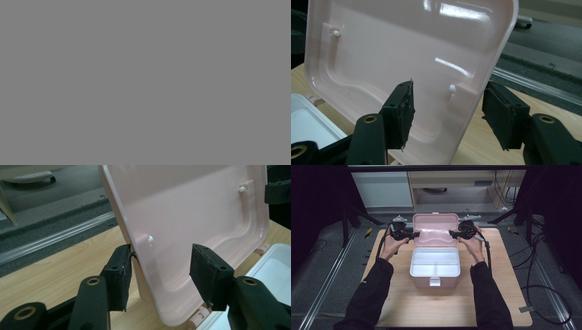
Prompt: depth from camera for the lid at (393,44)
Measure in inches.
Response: 6.6

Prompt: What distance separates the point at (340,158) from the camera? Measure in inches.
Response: 2.4

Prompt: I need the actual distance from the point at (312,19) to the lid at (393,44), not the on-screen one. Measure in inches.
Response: 4.3

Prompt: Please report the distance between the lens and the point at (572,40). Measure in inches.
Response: 55.0

